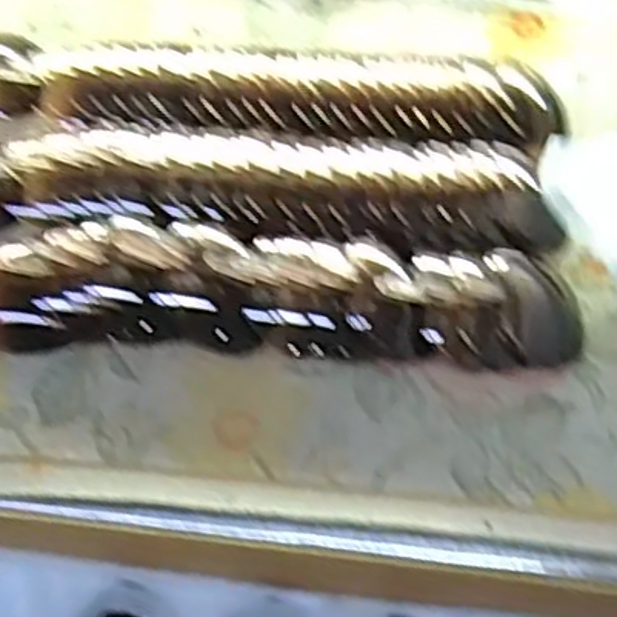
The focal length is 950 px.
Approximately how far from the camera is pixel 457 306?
0.496m

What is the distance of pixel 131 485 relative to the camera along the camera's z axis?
45.2cm

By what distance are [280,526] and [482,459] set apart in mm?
107

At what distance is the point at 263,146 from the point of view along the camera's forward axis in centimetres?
52.3

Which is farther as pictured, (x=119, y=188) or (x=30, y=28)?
(x=30, y=28)

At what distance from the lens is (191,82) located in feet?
1.827

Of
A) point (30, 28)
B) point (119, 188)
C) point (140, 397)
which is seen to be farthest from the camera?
point (30, 28)

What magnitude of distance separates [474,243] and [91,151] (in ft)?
0.721

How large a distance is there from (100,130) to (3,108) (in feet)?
0.255

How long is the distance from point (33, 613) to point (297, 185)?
26.0 cm

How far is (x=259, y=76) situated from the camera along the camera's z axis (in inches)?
21.85

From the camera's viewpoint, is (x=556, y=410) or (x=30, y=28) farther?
(x=30, y=28)

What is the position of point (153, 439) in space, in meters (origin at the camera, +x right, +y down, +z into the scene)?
(-0.077, 0.064, 0.469)

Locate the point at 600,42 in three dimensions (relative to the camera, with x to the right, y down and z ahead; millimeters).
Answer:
(197, -180, 646)

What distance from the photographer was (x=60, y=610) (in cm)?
47.7

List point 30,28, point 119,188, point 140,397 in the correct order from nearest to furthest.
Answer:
point 140,397
point 119,188
point 30,28

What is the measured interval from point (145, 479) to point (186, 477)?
0.065 ft

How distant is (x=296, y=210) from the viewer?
0.522 m

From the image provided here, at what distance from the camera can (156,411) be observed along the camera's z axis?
0.475 meters

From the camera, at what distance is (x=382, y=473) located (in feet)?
1.550

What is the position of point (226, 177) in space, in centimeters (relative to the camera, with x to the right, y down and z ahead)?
(-4.5, -7.2, 51.8)

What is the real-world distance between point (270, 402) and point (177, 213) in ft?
0.385
